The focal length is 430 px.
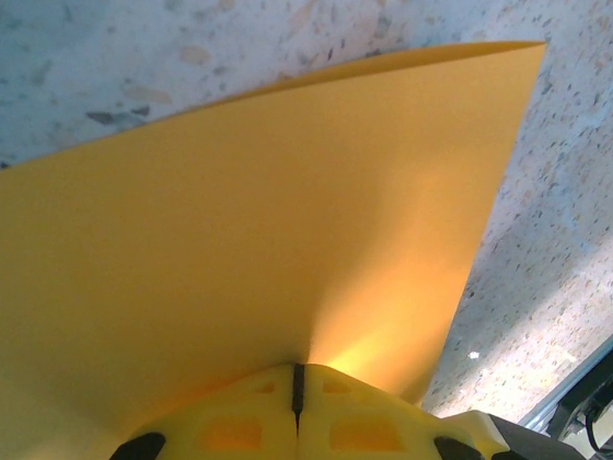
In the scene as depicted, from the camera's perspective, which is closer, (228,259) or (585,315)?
(228,259)

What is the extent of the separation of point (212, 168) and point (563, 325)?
0.209 metres

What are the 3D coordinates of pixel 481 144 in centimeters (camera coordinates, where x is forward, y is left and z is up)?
(8.7, -3.5, 1.7)

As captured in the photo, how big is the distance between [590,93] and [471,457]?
0.095 m

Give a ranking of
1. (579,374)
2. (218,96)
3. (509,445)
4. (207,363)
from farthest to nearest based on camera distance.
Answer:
(579,374) → (509,445) → (207,363) → (218,96)

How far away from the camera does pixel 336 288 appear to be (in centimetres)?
8.3

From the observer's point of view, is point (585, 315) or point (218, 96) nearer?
point (218, 96)

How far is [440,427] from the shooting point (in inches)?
2.53

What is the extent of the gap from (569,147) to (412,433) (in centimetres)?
9.2

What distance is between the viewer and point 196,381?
2.98 inches

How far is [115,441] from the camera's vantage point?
0.238 ft

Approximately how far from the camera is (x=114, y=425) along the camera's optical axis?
0.070 m

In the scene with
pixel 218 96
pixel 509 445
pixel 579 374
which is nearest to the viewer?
pixel 218 96

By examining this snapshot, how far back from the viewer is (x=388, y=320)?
10.1cm

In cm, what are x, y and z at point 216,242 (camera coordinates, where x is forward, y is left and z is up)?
(6.2, 1.3, -0.2)

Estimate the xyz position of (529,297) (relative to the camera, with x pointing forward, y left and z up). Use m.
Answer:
(0.157, -0.081, -0.025)

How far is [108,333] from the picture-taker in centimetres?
6.0

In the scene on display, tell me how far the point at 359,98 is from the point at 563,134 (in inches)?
2.95

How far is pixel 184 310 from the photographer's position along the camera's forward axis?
0.214ft

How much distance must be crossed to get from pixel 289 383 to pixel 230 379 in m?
0.012

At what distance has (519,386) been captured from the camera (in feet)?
0.709
